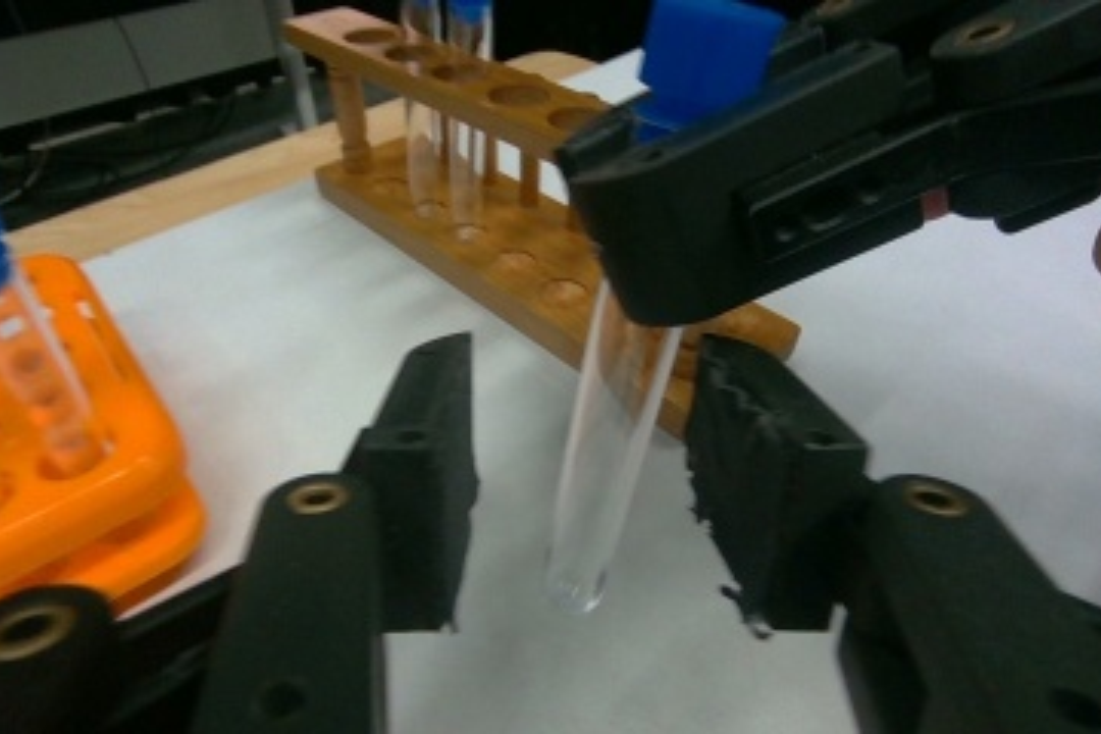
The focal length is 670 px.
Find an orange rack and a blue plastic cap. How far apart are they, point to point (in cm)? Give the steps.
Orange rack: pixel (96, 527), depth ≈ 15.9 cm
Blue plastic cap: pixel (711, 38), depth ≈ 8.3 cm
Difference in the image plane ≈ 14.9 cm
Depth difference = 15.9 - 8.3 = 7.6 cm
Straight-line distance = √(difference in the image plane² + depth difference²) = √(14.9² + 7.6²) = 16.7 cm
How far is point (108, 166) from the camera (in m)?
1.701
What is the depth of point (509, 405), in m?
0.241
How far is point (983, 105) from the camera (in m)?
0.075
